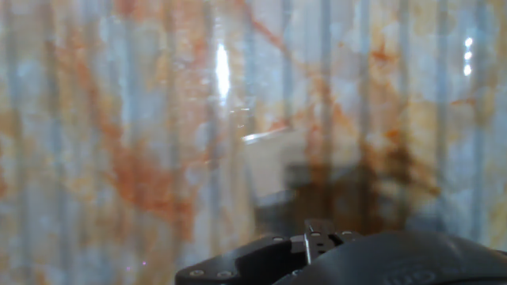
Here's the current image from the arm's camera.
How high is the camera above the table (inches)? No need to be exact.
17
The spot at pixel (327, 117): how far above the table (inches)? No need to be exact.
0
